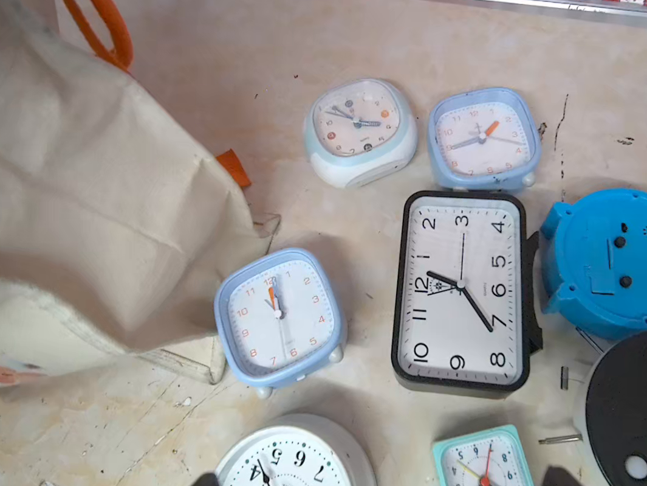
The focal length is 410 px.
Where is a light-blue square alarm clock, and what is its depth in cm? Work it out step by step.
Location: (279, 311)
Edge pixels: (249, 264), (305, 375)
Apparent span = sqrt((305 - 249)^2 + (375 - 264)^2) = 124 px
Physical span ≈ 9.7 cm
Depth = focal length * physical span / apparent span = 410 * 9.7 / 124 = 32.1 cm
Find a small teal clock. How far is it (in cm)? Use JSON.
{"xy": [481, 463], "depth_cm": 28.1}
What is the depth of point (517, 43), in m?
0.44
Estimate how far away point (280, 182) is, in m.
0.41
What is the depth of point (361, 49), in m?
0.46
